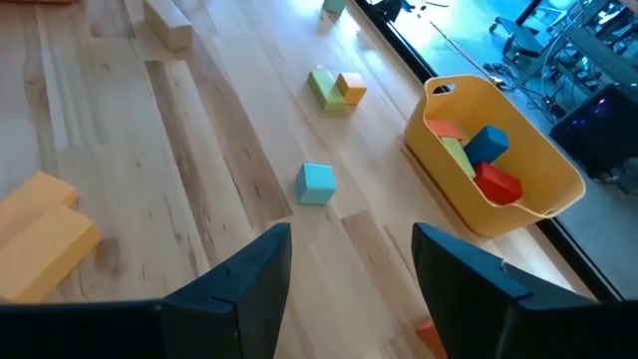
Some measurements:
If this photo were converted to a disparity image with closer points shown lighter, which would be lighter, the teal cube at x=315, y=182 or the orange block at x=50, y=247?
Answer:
the orange block
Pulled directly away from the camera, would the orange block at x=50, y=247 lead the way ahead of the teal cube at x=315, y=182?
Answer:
no
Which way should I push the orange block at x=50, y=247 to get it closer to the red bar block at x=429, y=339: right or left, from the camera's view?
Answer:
right
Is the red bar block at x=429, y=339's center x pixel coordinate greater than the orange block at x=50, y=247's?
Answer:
yes
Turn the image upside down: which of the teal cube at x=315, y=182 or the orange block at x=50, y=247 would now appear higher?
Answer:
the orange block
